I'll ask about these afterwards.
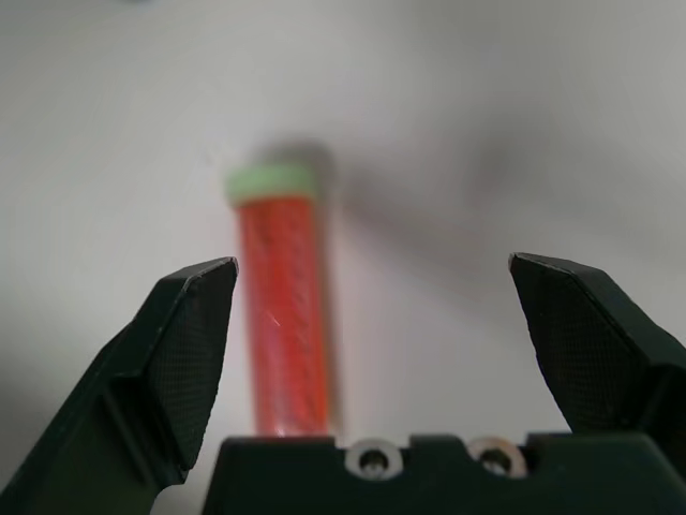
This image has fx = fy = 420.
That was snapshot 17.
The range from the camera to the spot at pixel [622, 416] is 0.064 metres.
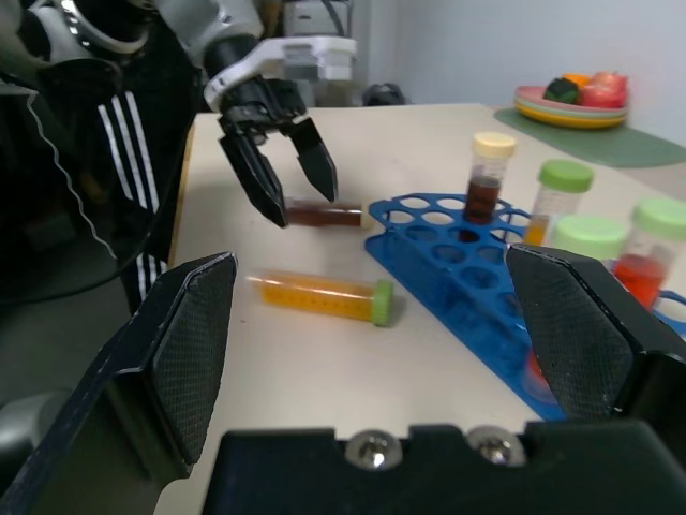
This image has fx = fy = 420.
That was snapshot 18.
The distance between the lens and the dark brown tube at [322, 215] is 0.433 metres.
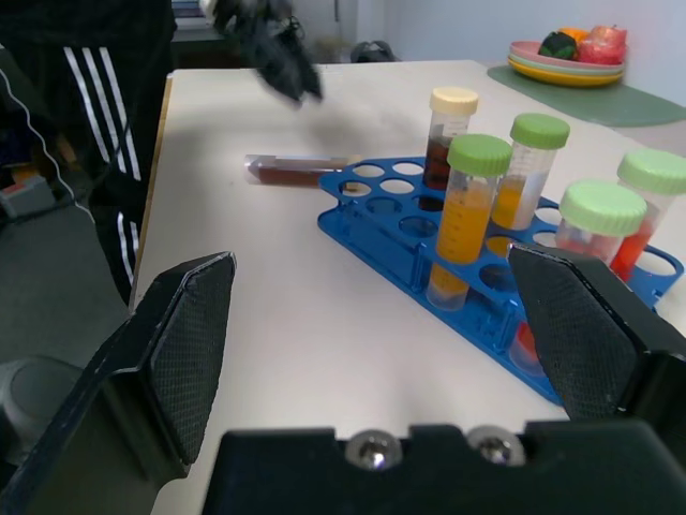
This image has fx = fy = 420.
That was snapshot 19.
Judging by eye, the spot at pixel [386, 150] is 0.500 metres from the camera.
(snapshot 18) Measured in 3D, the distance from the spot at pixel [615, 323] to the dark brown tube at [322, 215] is 0.376 metres.
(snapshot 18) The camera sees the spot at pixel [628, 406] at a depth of 0.065 metres.
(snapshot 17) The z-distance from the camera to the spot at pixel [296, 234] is 0.156 metres.
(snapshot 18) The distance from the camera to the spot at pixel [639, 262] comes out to 0.246 metres.
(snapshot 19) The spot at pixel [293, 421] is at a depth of 0.228 metres.
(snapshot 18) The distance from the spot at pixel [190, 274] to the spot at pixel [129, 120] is 0.877 metres.
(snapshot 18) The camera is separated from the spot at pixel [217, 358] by 0.086 metres.
